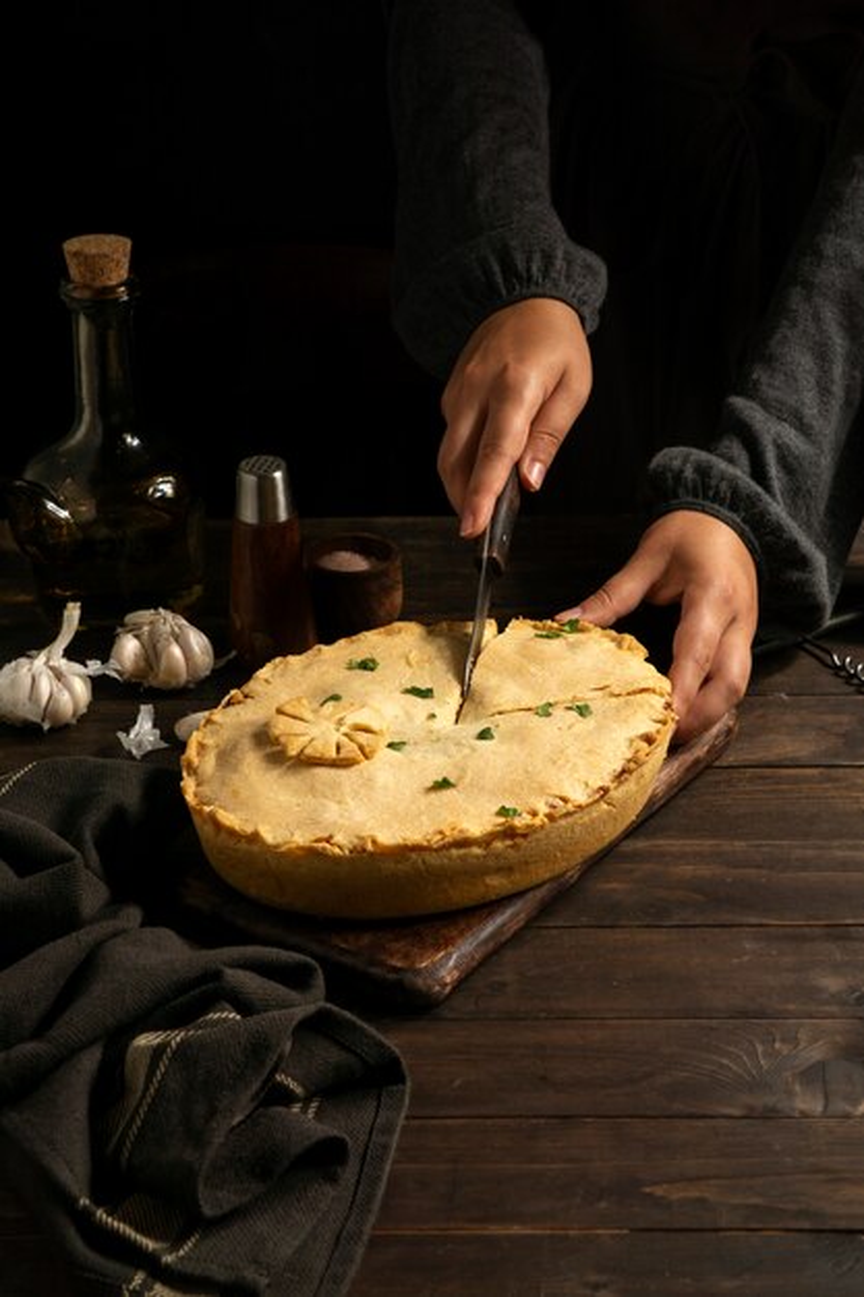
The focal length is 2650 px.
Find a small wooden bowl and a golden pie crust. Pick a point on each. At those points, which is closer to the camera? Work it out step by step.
Small wooden bowl: pixel (353, 583), depth ≈ 173.4 cm
Golden pie crust: pixel (427, 767), depth ≈ 149.2 cm
Depths: 149.2 < 173.4
Closer to the camera: golden pie crust
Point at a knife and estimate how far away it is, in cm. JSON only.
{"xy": [492, 568], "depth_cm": 163.7}
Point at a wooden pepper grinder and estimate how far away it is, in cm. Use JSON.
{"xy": [268, 566], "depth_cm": 170.9}
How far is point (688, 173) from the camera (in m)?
1.976
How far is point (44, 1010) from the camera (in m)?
1.364
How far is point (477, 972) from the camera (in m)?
1.441
